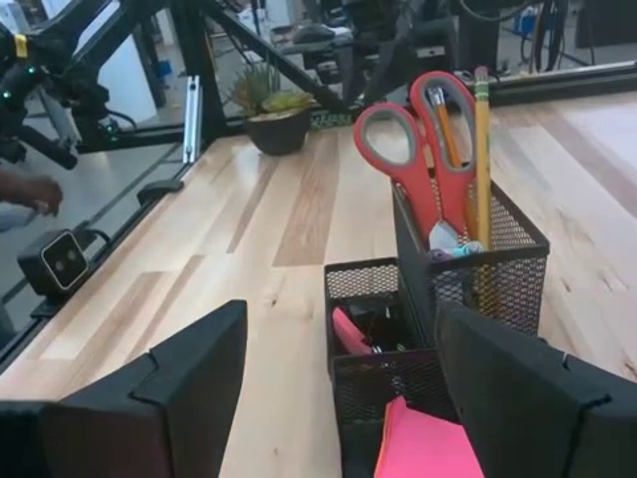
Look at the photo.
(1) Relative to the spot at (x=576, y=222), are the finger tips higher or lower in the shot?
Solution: lower
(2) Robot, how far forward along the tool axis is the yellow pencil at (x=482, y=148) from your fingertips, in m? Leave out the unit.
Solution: 0.149
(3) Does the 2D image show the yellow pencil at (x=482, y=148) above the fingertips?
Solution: yes
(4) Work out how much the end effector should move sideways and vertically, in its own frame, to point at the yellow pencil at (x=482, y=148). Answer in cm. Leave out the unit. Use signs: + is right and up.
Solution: (9.1, 2.1)
